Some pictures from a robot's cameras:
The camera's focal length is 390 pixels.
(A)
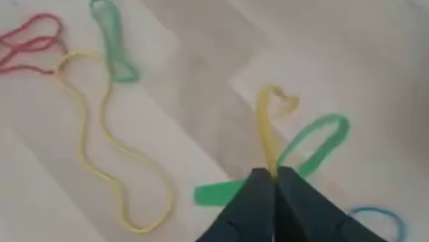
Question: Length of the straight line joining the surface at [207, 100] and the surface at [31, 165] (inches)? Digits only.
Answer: 5.5

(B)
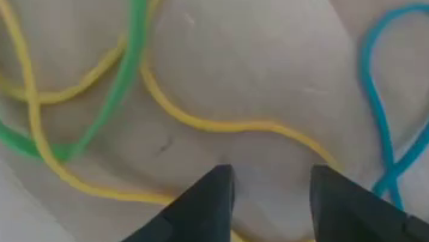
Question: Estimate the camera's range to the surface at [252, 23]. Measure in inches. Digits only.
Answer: 3.6

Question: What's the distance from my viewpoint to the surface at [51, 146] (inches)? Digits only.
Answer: 3.8

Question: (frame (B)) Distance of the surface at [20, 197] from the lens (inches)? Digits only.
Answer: 3.9

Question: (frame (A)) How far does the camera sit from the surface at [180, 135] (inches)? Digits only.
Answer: 11.2

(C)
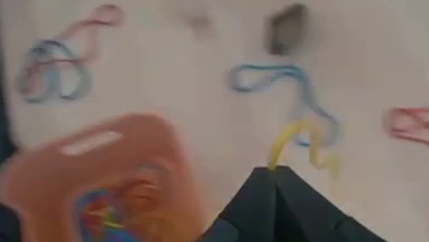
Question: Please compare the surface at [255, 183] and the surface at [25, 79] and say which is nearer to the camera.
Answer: surface at [255, 183]

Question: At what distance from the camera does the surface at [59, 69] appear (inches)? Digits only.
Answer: 16.7

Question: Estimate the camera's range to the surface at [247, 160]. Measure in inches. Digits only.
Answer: 13.9

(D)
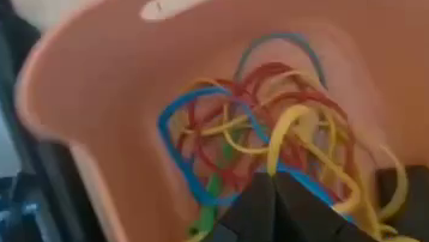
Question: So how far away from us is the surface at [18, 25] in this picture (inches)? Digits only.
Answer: 8.6

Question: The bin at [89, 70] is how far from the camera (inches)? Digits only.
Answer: 5.8

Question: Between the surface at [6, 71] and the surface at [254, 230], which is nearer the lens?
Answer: surface at [254, 230]

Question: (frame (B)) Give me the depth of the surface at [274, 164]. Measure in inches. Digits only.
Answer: 4.0

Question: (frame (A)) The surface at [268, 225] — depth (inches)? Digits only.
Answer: 2.9

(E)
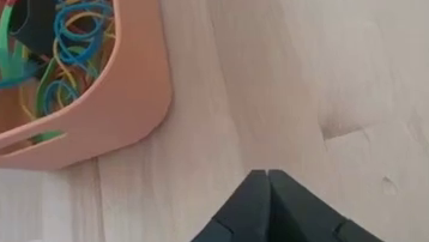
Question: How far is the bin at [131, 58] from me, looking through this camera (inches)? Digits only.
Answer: 7.3

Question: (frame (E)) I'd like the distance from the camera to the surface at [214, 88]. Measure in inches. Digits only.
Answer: 9.4

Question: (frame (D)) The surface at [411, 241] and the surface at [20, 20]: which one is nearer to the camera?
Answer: surface at [411, 241]

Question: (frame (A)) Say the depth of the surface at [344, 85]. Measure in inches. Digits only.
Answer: 11.0

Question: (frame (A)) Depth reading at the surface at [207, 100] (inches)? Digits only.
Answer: 11.4

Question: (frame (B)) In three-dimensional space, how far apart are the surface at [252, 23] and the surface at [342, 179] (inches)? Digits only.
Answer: 1.7

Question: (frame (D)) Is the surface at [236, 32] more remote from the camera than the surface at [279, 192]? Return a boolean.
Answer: true

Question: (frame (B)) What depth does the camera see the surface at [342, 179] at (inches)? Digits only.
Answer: 3.8

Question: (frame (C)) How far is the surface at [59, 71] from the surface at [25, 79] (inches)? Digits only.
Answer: 1.5

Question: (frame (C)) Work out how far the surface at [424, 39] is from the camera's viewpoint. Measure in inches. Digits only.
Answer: 14.8

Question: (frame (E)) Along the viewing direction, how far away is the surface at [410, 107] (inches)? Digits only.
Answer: 7.6

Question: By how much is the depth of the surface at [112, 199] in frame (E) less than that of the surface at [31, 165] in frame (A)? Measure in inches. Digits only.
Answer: 2.1

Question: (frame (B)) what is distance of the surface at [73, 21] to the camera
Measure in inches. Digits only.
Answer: 3.5

